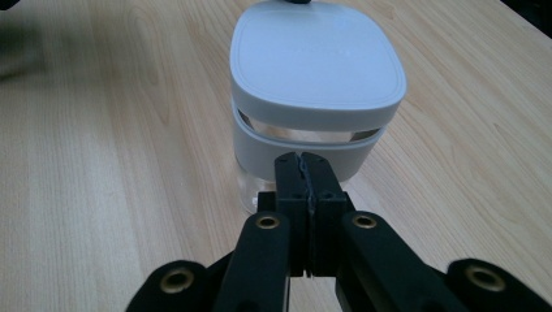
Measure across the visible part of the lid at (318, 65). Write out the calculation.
True size: about 7.9 cm
Opposite edges: (230, 63), (401, 68)
Size in the image = sqrt((401 - 230)^2 + (68 - 63)^2) = 171 px
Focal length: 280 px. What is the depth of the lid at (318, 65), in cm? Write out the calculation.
Depth = focal length * true size / size in the image = 280 * 7.9 / 171 = 12.9 cm
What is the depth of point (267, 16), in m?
0.146
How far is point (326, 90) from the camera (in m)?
0.123
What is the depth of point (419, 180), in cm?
23.7
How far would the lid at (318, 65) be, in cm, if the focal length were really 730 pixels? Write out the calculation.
Depth = focal length * true size / size in the image = 730 * 7.9 / 171 = 33.7 cm
